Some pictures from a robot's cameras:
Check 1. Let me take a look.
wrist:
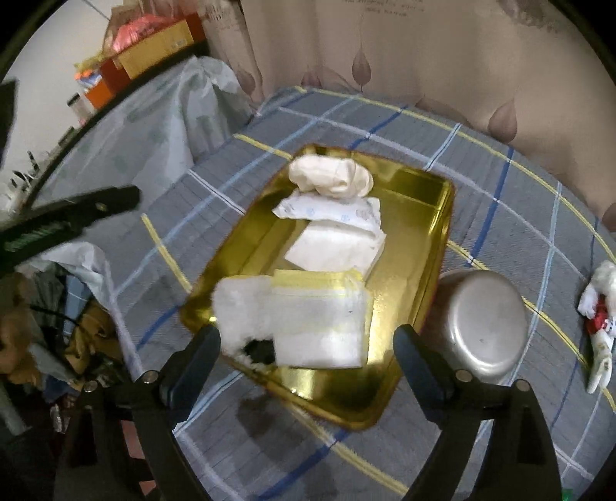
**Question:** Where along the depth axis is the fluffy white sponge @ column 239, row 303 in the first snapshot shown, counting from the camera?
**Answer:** approximately 178 millimeters

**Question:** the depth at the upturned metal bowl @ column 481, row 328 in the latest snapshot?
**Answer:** approximately 138 millimeters

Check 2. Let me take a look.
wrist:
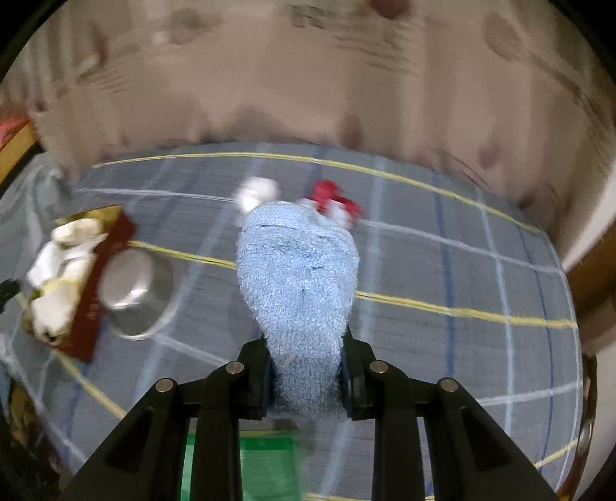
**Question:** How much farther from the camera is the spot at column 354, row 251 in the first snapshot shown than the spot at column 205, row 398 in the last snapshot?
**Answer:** 140 millimeters

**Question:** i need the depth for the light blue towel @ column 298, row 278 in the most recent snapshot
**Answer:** approximately 104 millimeters

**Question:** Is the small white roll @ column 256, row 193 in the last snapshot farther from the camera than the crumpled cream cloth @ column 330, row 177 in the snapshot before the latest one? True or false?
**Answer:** true

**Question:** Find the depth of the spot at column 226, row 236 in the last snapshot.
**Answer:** approximately 296 millimeters

